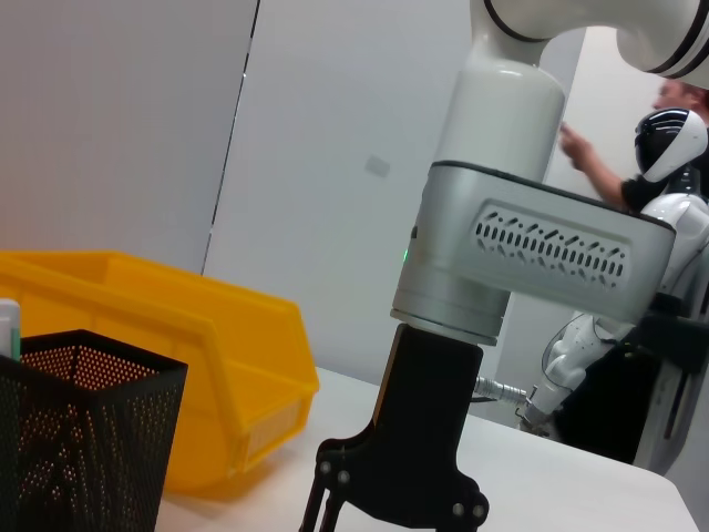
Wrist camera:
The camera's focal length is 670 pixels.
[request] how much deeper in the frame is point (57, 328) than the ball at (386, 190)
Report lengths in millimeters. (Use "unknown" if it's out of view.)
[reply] unknown
[request] Estimate the distance from the camera to point (443, 341). Report lengths in millimeters.
[reply] Around 318 mm
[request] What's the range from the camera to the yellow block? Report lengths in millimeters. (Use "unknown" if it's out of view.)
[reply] unknown
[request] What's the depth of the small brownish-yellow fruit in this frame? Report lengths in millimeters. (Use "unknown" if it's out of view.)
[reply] unknown
[request] Depth check: is the pen holder in front of point (157, 239) from the camera's point of view? Reply YES or NO. (Use "unknown" if it's out of view.)
[reply] YES
